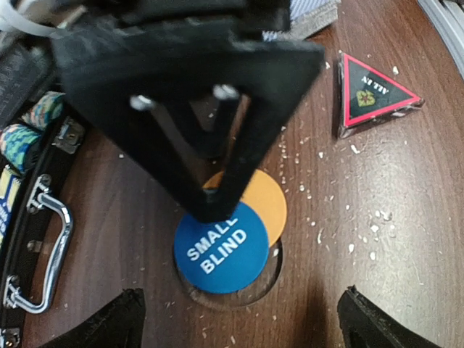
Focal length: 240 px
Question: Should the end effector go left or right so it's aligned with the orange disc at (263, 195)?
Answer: right

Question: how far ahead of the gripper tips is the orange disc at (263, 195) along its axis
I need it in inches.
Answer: 1.8

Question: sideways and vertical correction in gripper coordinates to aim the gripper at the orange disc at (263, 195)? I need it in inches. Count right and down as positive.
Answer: 0.4, -1.1

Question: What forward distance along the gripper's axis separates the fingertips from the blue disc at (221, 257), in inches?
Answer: 1.0

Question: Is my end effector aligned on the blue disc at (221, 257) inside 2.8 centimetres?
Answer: Yes

